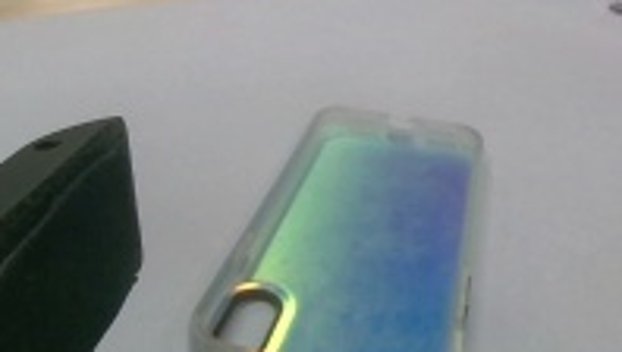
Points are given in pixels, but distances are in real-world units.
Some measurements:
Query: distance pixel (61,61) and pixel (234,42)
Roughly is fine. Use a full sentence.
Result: A straight line from pixel (61,61) to pixel (234,42) would be 89 millimetres long.
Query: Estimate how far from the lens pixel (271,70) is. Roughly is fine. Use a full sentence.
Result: The estimated depth of pixel (271,70) from the camera is 354 millimetres.
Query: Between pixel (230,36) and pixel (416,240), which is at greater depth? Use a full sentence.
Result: Comparing how far pixel (230,36) and pixel (416,240) are from the camera, the farther is pixel (230,36).
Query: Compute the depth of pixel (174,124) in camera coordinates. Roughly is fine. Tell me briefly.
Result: The distance from the camera to pixel (174,124) is 309 millimetres.
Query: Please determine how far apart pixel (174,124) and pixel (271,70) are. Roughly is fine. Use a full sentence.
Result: Measured point to point, pixel (174,124) and pixel (271,70) are 68 millimetres apart.
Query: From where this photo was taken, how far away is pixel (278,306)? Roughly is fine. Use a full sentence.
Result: From the viewpoint of this photo, pixel (278,306) is 221 millimetres away.
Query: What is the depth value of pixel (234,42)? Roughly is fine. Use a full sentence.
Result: The distance from the camera to pixel (234,42) comes out to 381 millimetres.
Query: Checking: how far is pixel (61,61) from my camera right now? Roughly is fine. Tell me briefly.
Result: Pixel (61,61) appears at a camera distance of 353 millimetres.
